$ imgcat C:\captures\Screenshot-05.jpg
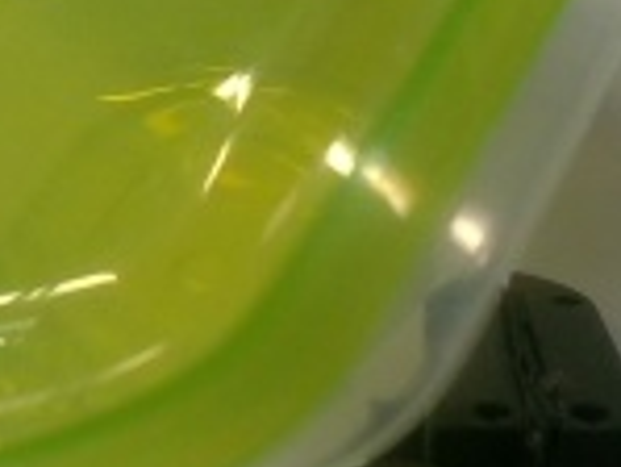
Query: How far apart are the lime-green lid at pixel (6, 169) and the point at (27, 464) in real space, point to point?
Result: ~5.8 centimetres
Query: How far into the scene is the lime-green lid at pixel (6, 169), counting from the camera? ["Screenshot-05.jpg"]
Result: The camera is 15.3 centimetres from the lime-green lid at pixel (6, 169).
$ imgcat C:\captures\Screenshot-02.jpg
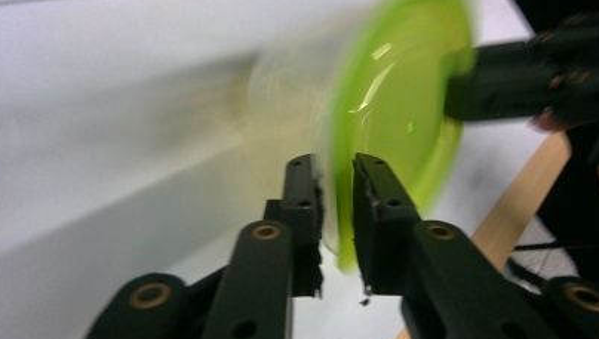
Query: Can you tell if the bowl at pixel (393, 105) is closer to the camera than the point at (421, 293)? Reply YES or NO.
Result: NO
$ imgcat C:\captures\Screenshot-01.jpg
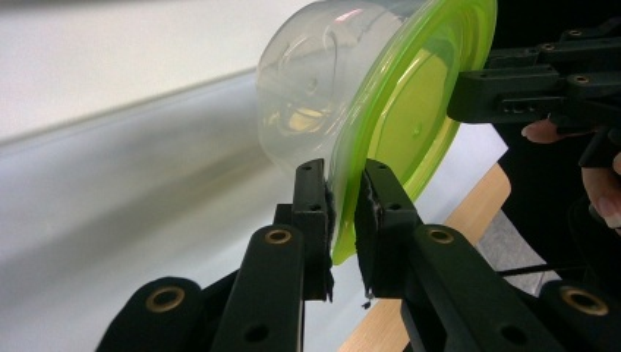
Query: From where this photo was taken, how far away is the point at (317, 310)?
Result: 23.3 centimetres or so.
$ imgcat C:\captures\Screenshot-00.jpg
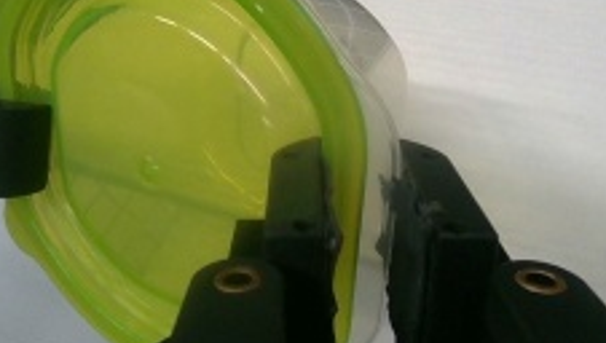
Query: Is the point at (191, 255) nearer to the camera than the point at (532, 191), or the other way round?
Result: The point at (191, 255) sits closer.
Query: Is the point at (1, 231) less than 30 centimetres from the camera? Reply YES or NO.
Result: NO
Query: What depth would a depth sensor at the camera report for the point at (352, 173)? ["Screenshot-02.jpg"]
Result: About 9.9 centimetres.
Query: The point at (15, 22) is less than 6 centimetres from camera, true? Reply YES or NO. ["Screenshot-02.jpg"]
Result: NO
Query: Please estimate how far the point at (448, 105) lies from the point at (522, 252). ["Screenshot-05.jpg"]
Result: That's roughly 2.9 centimetres.
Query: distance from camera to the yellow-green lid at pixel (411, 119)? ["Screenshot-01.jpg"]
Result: 15.4 centimetres or so.
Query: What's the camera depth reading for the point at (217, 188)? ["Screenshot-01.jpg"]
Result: The point at (217, 188) sits about 23.4 centimetres away.
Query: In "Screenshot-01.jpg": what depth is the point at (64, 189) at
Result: Around 18.7 centimetres.
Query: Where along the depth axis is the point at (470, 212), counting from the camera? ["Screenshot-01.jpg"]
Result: About 40.2 centimetres.
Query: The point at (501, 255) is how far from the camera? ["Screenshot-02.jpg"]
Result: Roughly 26.9 centimetres.
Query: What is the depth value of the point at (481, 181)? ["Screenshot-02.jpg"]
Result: Roughly 25.2 centimetres.
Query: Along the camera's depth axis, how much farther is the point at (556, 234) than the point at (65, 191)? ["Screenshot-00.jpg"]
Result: The point at (556, 234) is farther by 21.1 centimetres.
